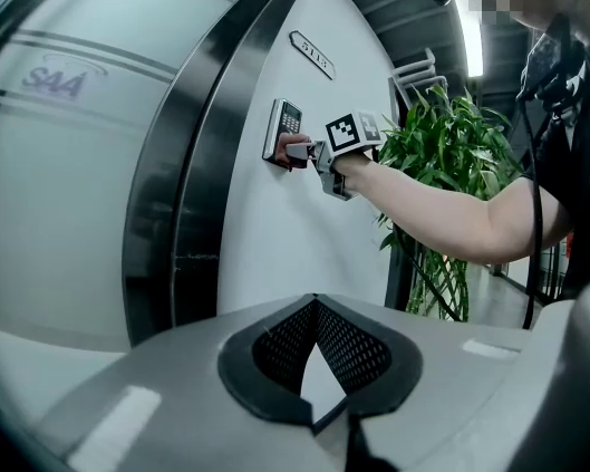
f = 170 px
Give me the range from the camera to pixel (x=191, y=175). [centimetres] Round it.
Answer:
27 cm
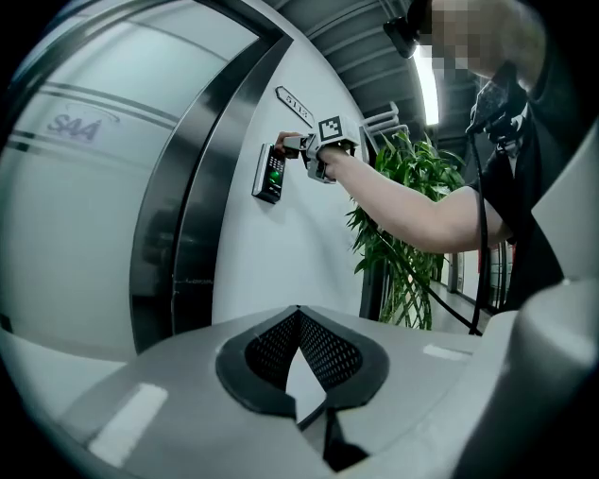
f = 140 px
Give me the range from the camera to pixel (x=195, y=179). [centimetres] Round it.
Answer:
25 cm
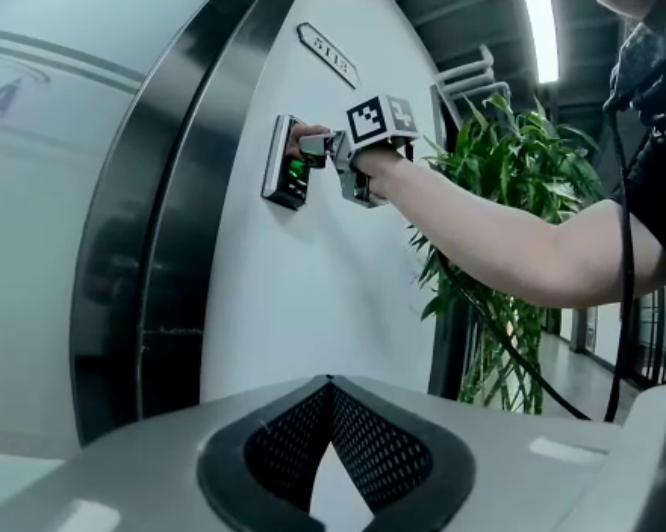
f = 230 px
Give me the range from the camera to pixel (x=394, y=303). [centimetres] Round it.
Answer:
74 cm
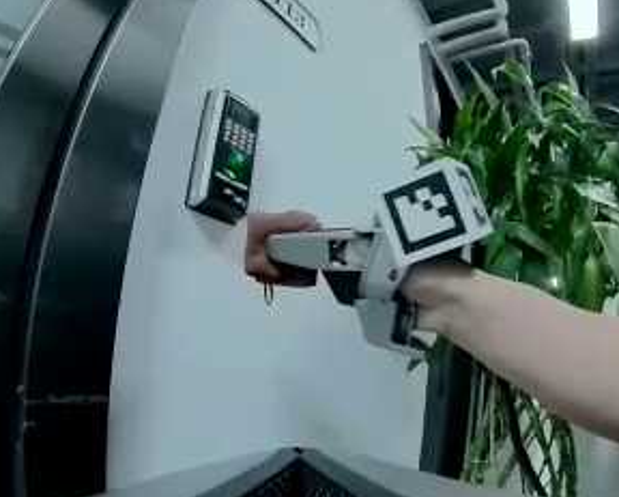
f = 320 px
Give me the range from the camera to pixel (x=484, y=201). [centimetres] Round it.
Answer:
66 cm
